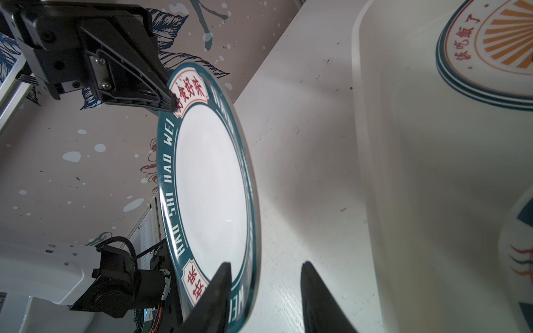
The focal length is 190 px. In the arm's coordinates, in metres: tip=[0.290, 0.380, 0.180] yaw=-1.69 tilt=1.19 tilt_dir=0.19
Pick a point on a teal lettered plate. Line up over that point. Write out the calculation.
Teal lettered plate: at (208, 192)
Spot straight below the gripper: (263, 270)
Offset right in the image: about -0.051 m
Offset up in the image: about 0.055 m
Image right, in the arm's axes = (cos(yaw), sin(yaw)) = (cos(-1.69), sin(-1.69)) = (-0.119, -0.993)
Image up, in the arm's axes = (-sin(yaw), cos(yaw)) = (0.993, -0.119)
Move = offset right * image right + offset up * image up = -0.051 * (-0.119, -0.993) + 0.055 * (0.993, -0.119) = (0.061, 0.044) m
New position = tip + move = (0.290, 0.380) + (0.061, 0.044) = (0.351, 0.424) m
Length of the move = sqrt(0.061^2 + 0.044^2) = 0.075 m
Lined up to begin with (within 0.02 m)? 0.075 >= 0.02, so no
